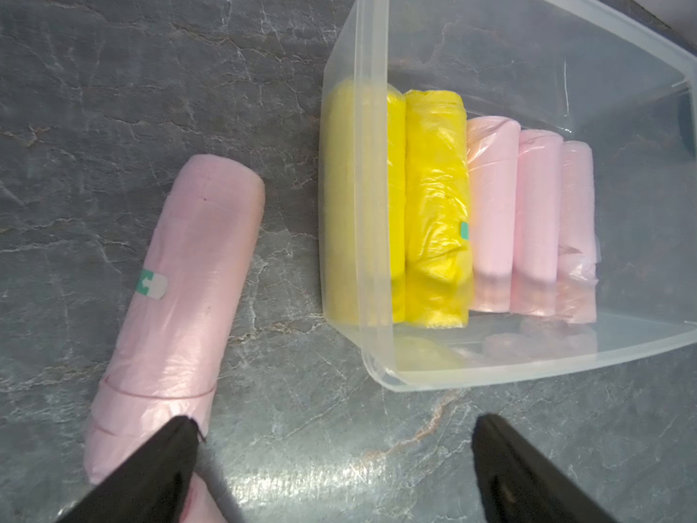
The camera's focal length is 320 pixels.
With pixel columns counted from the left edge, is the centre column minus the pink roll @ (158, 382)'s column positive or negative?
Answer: positive
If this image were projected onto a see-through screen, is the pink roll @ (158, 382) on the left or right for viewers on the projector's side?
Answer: left
